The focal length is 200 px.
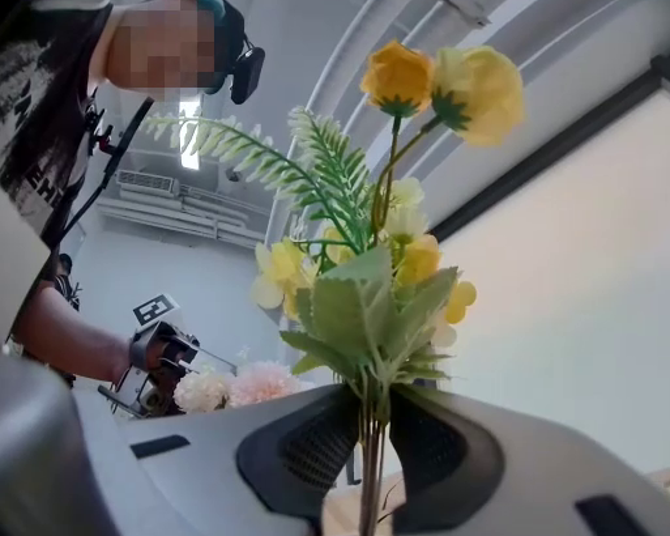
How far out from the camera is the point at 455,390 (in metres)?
0.688

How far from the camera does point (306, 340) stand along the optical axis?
9.2cm

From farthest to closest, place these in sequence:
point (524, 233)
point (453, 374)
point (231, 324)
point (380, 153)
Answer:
1. point (231, 324)
2. point (380, 153)
3. point (453, 374)
4. point (524, 233)

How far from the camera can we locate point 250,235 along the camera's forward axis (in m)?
2.570

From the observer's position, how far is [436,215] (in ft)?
2.997

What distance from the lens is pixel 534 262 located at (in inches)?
20.29

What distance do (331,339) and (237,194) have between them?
2.928 meters

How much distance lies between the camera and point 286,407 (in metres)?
0.070

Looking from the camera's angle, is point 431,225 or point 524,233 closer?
point 524,233

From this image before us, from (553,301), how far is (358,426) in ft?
2.617

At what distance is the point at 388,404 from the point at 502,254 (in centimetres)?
89.7

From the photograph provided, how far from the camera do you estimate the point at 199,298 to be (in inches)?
89.24

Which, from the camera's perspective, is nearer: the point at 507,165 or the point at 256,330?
the point at 507,165

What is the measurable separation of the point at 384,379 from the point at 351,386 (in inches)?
0.69

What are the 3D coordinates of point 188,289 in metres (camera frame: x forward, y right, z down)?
(2.267, -1.855, 0.227)

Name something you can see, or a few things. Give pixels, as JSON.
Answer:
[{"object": "stems", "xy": [368, 484]}]

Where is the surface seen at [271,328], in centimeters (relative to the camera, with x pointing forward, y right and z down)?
(245.9, -84.0, 76.4)

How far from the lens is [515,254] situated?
1.973 ft
